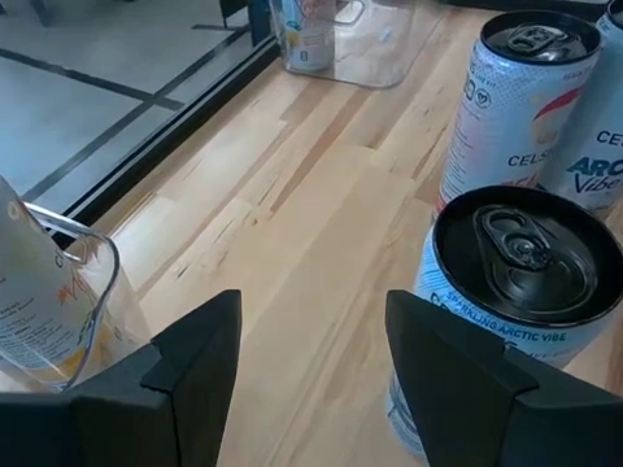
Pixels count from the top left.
pixel (535, 371) vs pixel (109, 140) farther	Pixel (109, 140)
pixel (288, 152) depth (from camera)	41.3 centimeters
pixel (304, 319) camera range	29.4 centimeters
viewer distance to pixel (541, 367)	6.8 centimeters
proximity winner pixel (223, 33) vs pixel (361, 129)	Pixel (361, 129)
distance between pixel (361, 129) and pixel (223, 33)	252.1 centimeters
